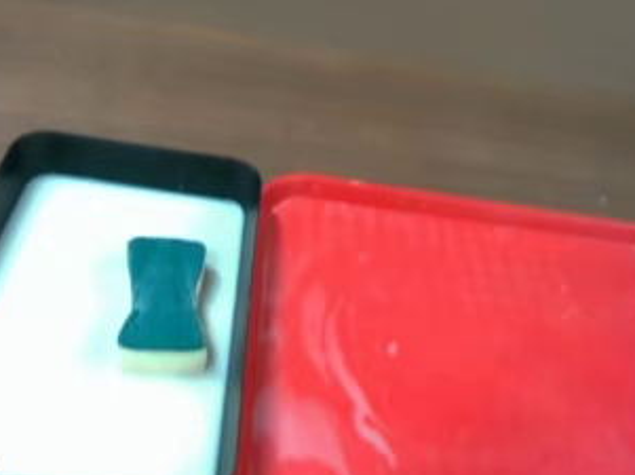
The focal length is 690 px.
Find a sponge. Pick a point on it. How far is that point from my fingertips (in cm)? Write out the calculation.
Where the fingertips would meet: at (319, 402), depth ≈ 9.5 cm
Sponge: at (163, 302), depth ≈ 43.1 cm
Ahead = object depth − fingertip depth = 43.1 − 9.5 = 33.6 cm
Right of the fingertips ≈ -10.1 cm
Down from the fingertips ≈ 5.6 cm
Distance = √(ahead² + right² + down²) = √(33.6² + (-10.1)² + 5.6²) = 35.5 cm
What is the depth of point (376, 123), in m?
0.686
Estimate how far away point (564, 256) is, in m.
0.582
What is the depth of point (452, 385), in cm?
46.0
